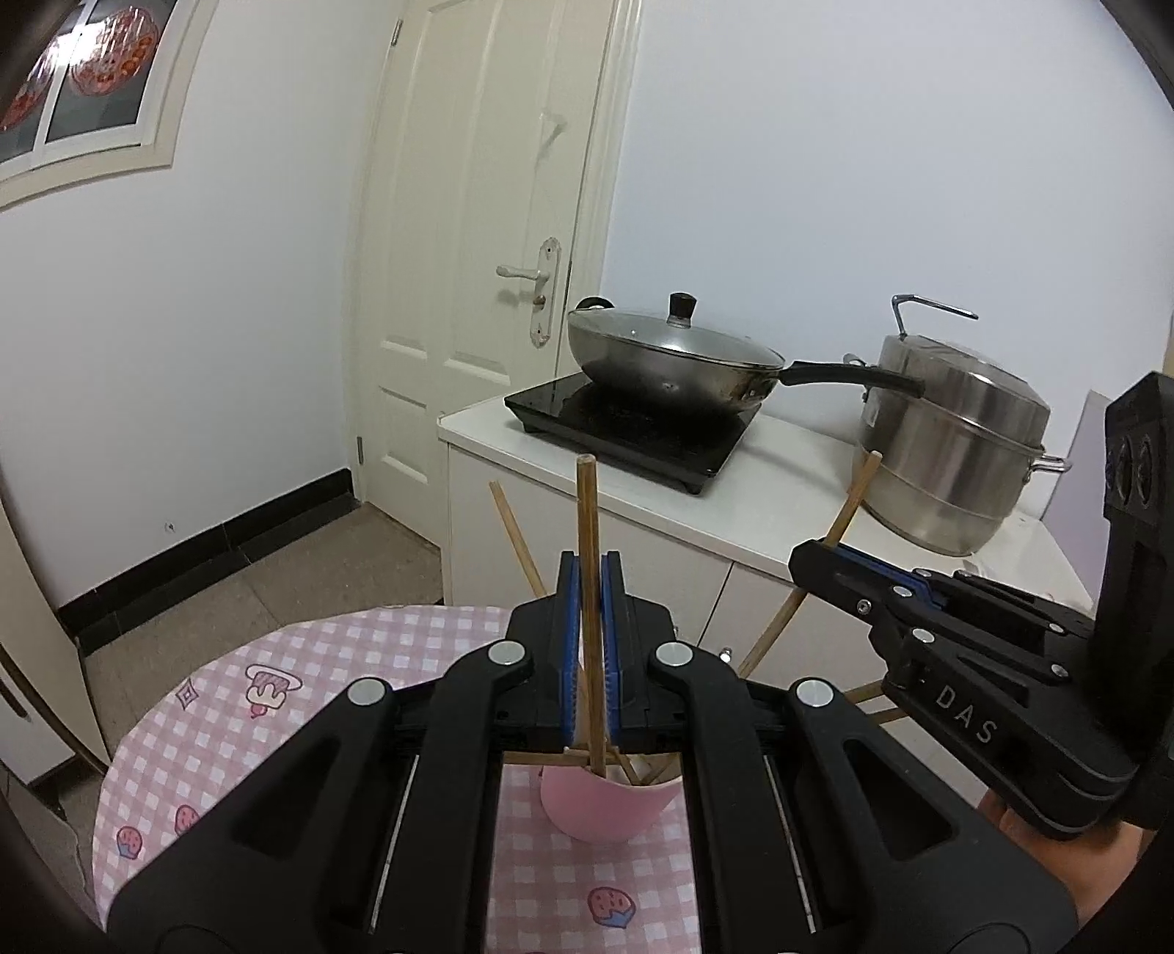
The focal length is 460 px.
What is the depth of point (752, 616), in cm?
42.8
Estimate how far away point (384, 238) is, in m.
1.175
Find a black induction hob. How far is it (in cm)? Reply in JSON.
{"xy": [674, 448], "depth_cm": 50.6}
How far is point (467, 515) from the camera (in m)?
0.582
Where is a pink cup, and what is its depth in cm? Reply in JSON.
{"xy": [593, 809], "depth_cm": 17.4}
